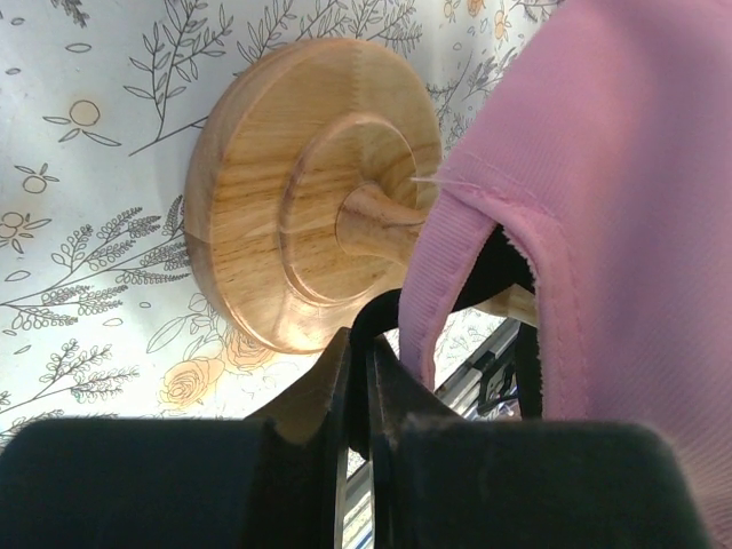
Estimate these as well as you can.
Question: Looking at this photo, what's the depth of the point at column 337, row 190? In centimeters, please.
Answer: Approx. 20.2 centimetres.

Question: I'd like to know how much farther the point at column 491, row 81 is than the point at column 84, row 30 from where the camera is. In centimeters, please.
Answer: Approx. 17.9 centimetres.

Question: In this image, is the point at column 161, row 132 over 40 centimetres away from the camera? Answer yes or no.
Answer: No.

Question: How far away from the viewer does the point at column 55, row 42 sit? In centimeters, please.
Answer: Approx. 13.2 centimetres.

